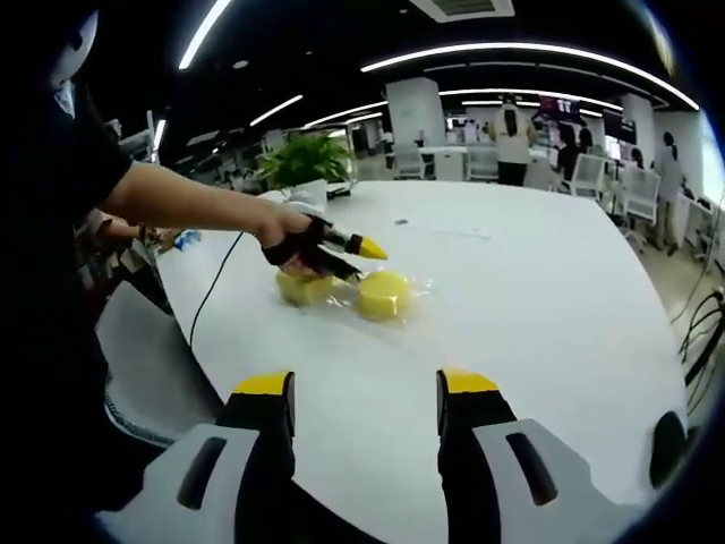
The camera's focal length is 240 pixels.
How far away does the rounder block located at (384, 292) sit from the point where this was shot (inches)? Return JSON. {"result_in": 13.3}
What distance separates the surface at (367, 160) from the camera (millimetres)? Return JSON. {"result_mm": 5177}
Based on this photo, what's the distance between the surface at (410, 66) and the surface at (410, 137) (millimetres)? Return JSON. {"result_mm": 1791}
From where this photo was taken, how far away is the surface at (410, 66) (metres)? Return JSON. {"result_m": 3.753}
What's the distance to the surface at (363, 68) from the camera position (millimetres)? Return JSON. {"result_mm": 3204}
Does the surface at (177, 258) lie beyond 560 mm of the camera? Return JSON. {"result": true}
